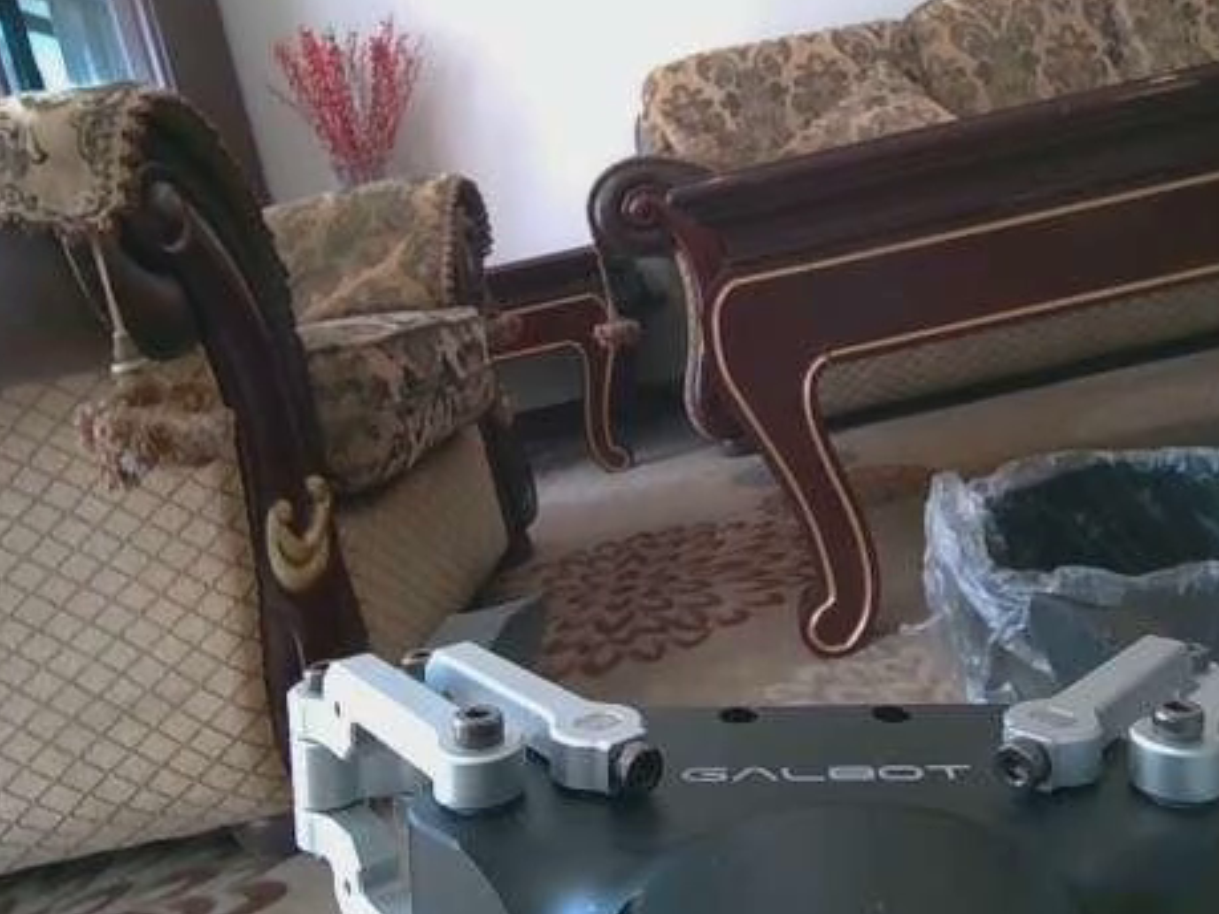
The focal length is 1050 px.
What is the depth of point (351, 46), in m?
2.975
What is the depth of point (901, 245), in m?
1.033
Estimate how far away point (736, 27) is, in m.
2.988
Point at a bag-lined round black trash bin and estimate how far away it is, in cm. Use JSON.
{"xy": [1095, 575], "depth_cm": 45.1}
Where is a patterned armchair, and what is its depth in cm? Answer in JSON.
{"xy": [128, 546], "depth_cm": 85.2}
